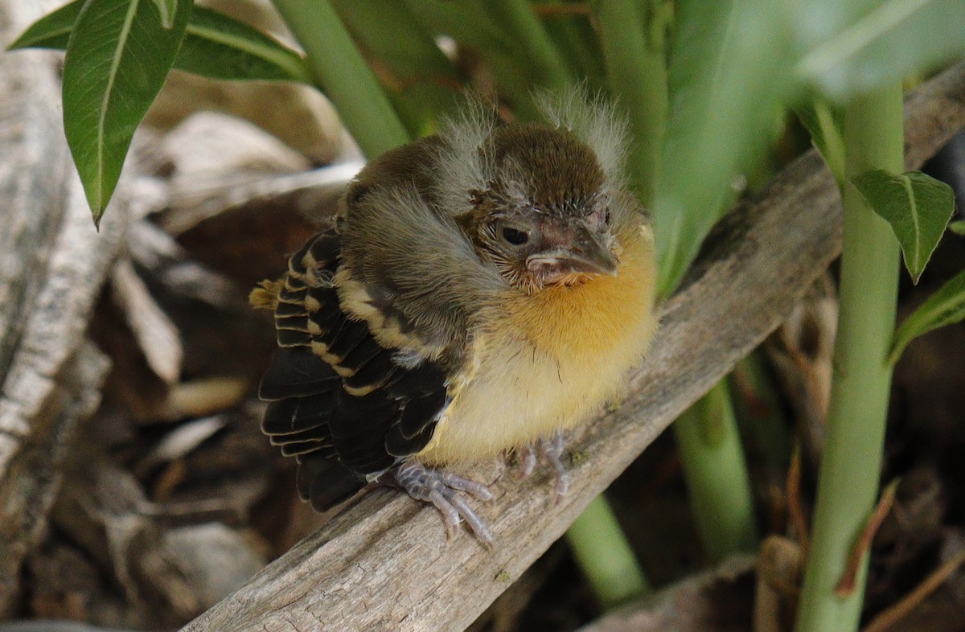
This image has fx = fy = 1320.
distance camera to the point at <880, 140> ... 0.22 m
d(the green plant stem seen at <716, 474>, the point at <461, 14>) ... 0.11 m
straight-line distance the point at <96, 514> to the point at <880, 140> ... 0.23 m
measured depth of the green plant stem seen at <716, 474> ... 0.29 m
more distant: the point at <96, 514> or the point at <964, 341> ... the point at <96, 514>
the point at <461, 14> z-depth ... 0.27 m
